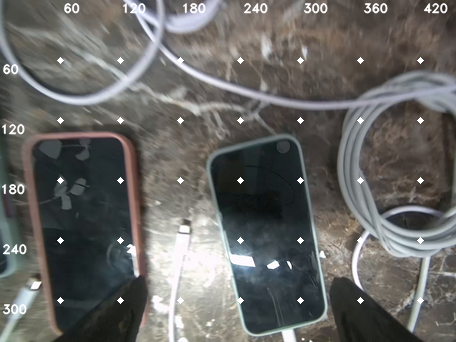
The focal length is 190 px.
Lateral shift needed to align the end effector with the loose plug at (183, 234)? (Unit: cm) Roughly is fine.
4 to the left
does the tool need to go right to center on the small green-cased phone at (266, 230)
yes
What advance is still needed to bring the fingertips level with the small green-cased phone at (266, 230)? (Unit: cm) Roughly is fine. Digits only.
6
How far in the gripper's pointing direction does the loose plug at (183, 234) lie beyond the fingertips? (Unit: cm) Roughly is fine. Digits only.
6
